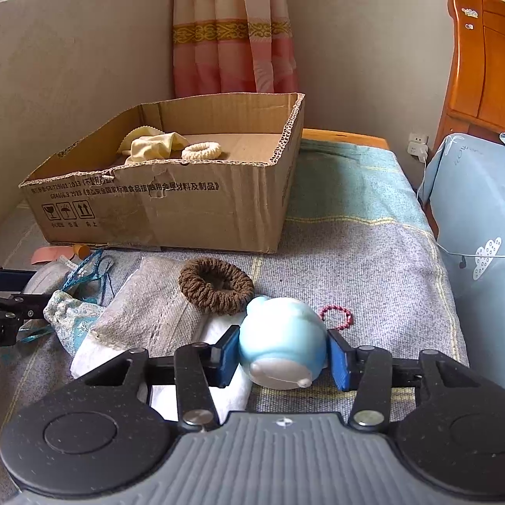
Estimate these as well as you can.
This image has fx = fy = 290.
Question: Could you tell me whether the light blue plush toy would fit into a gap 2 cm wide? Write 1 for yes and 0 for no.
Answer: 0

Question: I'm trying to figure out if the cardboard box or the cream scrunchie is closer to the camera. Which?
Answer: the cardboard box

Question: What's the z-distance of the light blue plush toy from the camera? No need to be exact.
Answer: 12 cm

